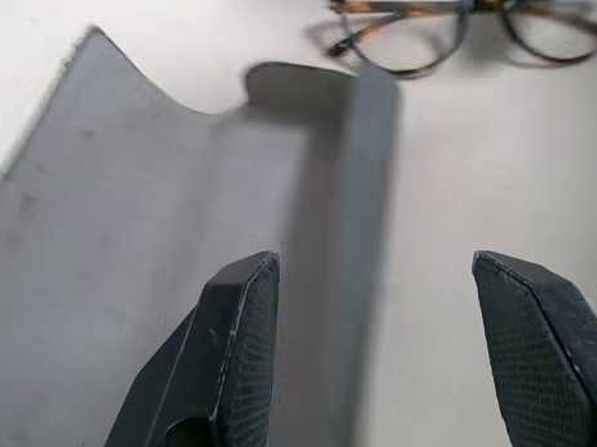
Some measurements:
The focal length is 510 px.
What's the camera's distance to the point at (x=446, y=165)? approximately 176 mm
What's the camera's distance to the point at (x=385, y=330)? approximately 141 mm
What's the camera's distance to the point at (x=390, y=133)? approximately 185 mm
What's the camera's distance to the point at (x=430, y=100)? approximately 193 mm
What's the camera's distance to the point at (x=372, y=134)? approximately 185 mm
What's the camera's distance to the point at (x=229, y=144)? approximately 192 mm
